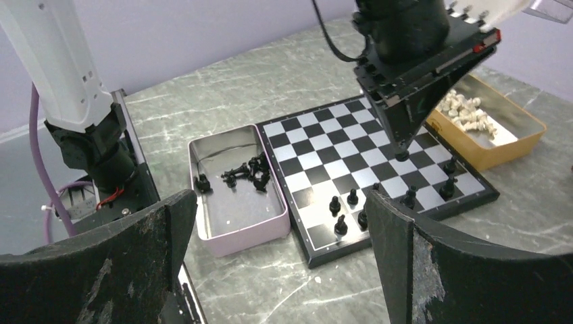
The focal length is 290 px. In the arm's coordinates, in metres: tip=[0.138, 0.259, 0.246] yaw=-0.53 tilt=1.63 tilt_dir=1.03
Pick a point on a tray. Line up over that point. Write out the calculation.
Tray: at (243, 212)
Where the gripper would land: below the picture
Gap right in the picture ≈ -0.083 m
Gap up in the picture ≈ 0.150 m
Picture right, in the arm's axes = (cos(yaw), sin(yaw)) = (cos(-0.53), sin(-0.53)) = (0.863, -0.506)
Picture up, in the arm's axes = (-sin(yaw), cos(yaw)) = (0.506, 0.863)
Move = gap right * picture right + gap up * picture up = -0.083 * (0.863, -0.506) + 0.150 * (0.506, 0.863) = (0.004, 0.171) m
Target = tip + move = (0.138, 0.259) + (0.004, 0.171) = (0.142, 0.430) m
Length of the move = sqrt(0.004^2 + 0.171^2) = 0.171 m
Lined up before the move (within 0.02 m)? 0.171 >= 0.02, so no
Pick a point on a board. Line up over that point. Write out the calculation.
Board: at (327, 143)
Where the gripper would land: below the picture
Gap right in the picture ≈ 0.048 m
Gap up in the picture ≈ 0.268 m
Picture right, in the arm's axes = (cos(yaw), sin(yaw)) = (cos(-0.53), sin(-0.53)) = (0.863, -0.506)
Picture up, in the arm's axes = (-sin(yaw), cos(yaw)) = (0.506, 0.863)
Move = gap right * picture right + gap up * picture up = 0.048 * (0.863, -0.506) + 0.268 * (0.506, 0.863) = (0.177, 0.207) m
Target = tip + move = (0.138, 0.259) + (0.177, 0.207) = (0.315, 0.466) m
Length of the move = sqrt(0.177^2 + 0.207^2) = 0.272 m
Lined up before the move (within 0.02 m)? 0.272 >= 0.02, so no
